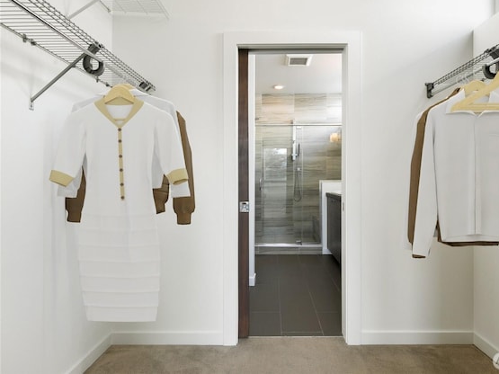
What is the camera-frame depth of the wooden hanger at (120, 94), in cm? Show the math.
Edges: (102, 98), (134, 96)
Actual span parallel to the image plane: about 14.4 cm
Apparent span = sqrt((134 - 102)^2 + (98 - 96)^2) = 32 px
Focal length: about 350 px
Distance = focal length * actual span / apparent span = 350 * 14.4 / 32 = 157.5 cm
